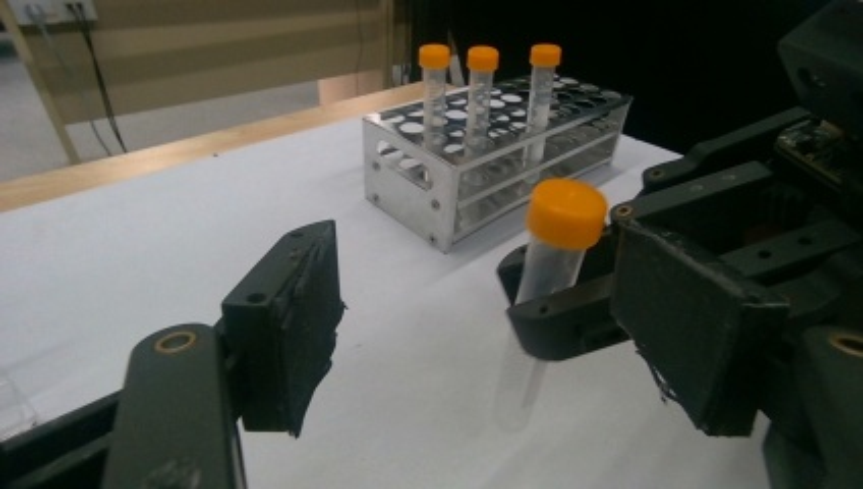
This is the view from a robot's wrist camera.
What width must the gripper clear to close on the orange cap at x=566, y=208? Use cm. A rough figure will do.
Around 2 cm
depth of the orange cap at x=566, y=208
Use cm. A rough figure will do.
Around 12 cm
